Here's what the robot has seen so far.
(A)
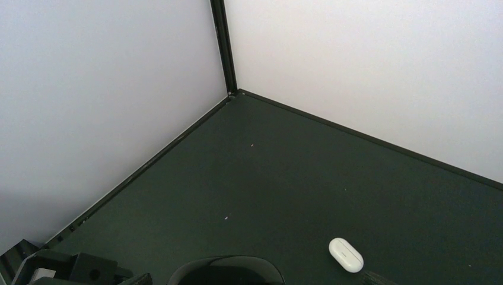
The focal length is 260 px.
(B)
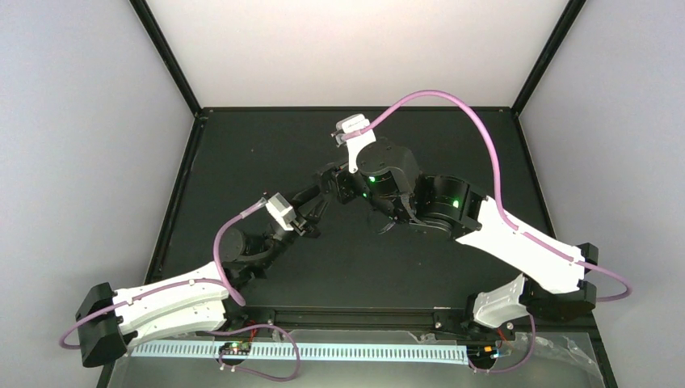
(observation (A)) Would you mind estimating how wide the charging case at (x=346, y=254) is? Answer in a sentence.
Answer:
My estimate is 1.6 in.
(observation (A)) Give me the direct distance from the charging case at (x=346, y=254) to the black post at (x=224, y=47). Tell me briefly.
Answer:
Around 26.6 in, point to point.
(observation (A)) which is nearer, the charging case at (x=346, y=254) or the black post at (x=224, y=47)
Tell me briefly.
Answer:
The charging case, I think.
